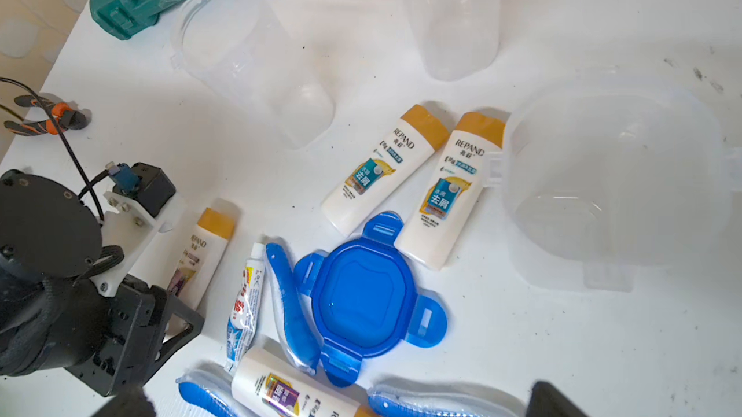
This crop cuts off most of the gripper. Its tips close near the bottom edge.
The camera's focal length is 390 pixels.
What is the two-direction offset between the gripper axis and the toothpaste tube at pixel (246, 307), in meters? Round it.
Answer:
Aligning the claw with the toothpaste tube at pixel (246, 307) in gripper coordinates takes 0.08 m to the left and 0.15 m down.
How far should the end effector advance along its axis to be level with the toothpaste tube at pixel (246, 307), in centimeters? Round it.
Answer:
About 20 cm along the axis.
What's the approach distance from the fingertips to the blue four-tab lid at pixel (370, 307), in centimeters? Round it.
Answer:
Around 17 cm forward.
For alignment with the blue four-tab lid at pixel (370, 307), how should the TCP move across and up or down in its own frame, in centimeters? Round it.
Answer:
The gripper should go 3 cm to the right and 13 cm down.
